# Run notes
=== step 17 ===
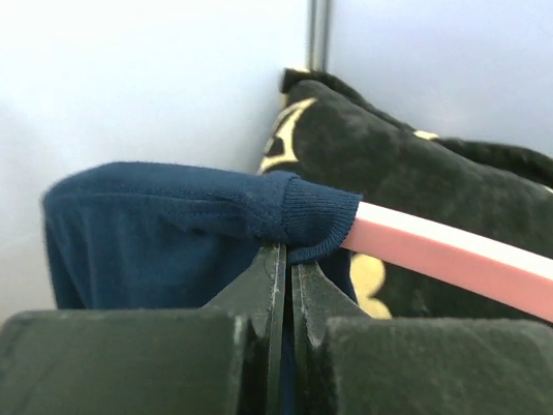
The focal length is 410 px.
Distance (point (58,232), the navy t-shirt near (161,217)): 2.2 inches
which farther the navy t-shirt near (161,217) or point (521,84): point (521,84)
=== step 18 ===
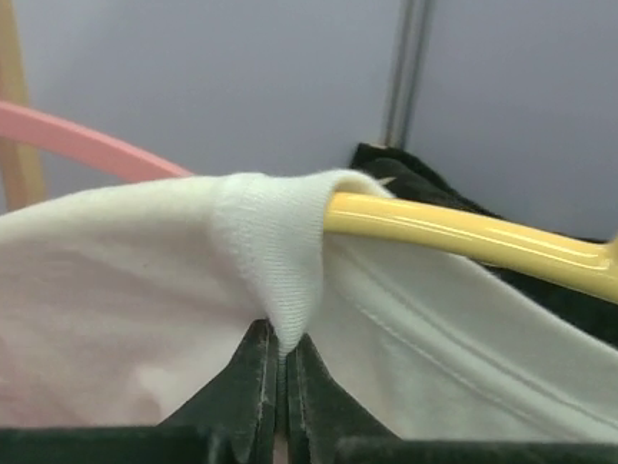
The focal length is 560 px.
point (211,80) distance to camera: 22.9 inches
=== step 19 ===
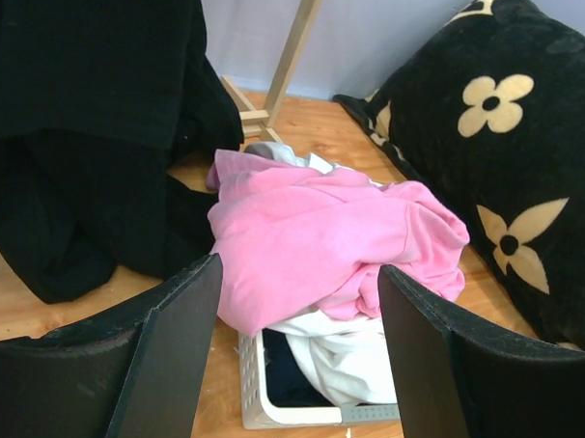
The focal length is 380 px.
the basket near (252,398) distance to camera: 12.1 inches
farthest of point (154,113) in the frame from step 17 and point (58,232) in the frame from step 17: point (154,113) in the frame from step 17
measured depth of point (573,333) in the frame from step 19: 19.9 inches
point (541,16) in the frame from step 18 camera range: 24.9 inches
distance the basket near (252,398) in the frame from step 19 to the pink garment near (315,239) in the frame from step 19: 5.6 inches
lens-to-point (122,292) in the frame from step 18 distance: 5.8 inches
